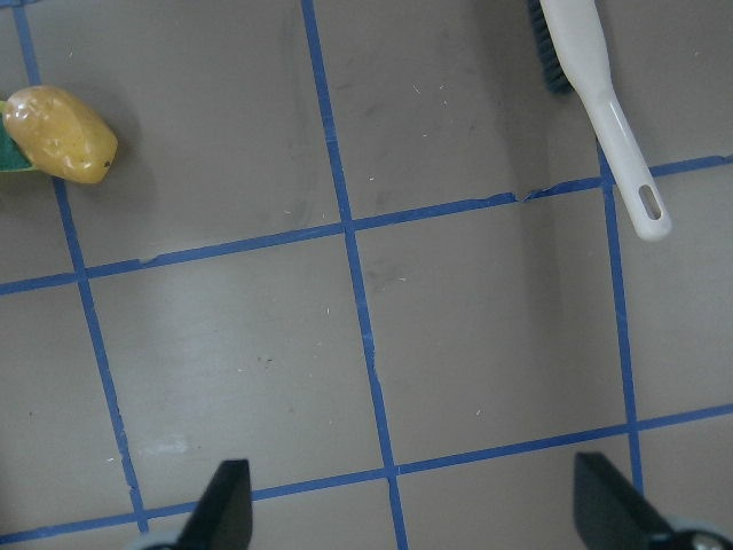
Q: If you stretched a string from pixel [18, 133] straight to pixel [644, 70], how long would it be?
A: The 3D distance between pixel [18, 133] and pixel [644, 70] comes to 52cm.
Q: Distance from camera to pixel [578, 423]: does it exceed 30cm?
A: Yes
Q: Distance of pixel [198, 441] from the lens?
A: Pixel [198, 441] is at a depth of 50cm.
